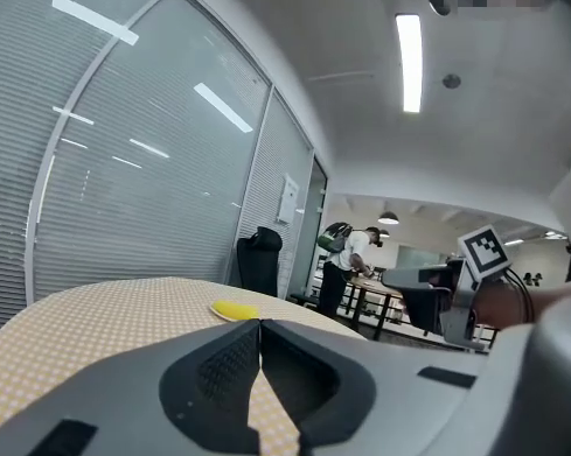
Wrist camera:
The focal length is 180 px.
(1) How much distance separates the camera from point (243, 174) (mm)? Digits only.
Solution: 1199
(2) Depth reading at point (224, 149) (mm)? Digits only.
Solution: 1014
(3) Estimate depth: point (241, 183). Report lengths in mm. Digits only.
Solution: 1192
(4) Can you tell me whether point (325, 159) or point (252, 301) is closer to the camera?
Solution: point (252, 301)
